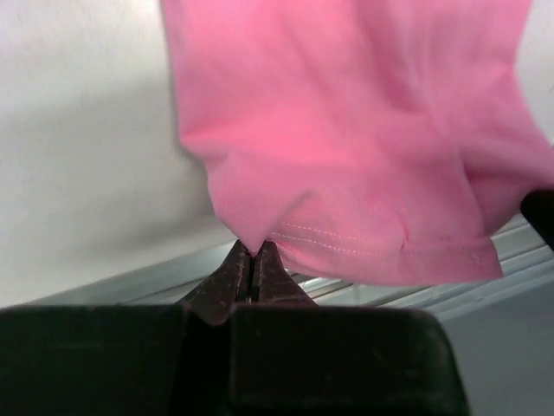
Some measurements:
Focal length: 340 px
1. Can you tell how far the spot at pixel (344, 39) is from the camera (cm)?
16.6
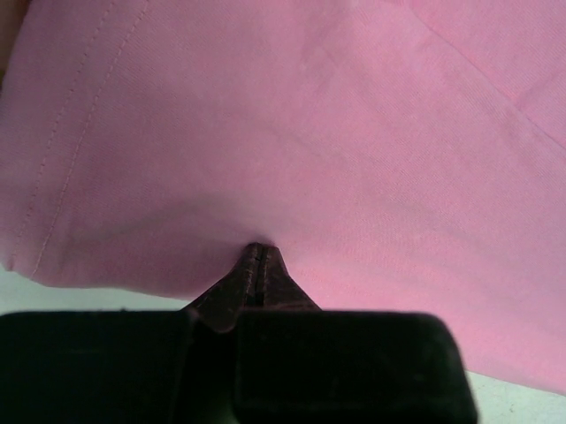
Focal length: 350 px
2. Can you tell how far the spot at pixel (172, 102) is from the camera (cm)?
11.0
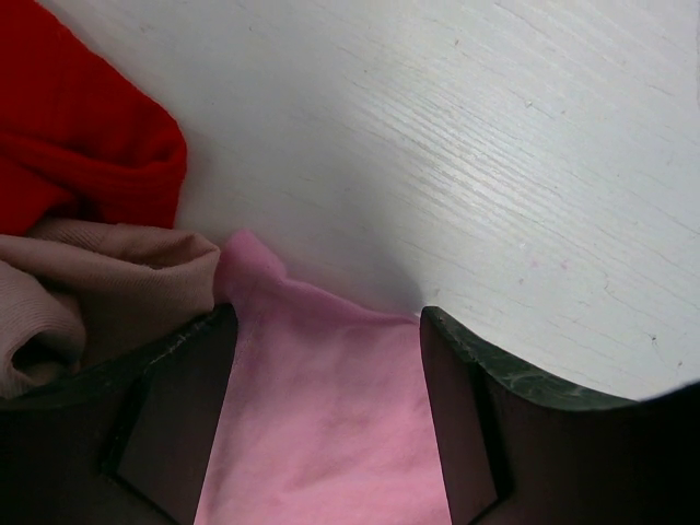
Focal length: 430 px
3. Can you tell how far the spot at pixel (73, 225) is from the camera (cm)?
11.7
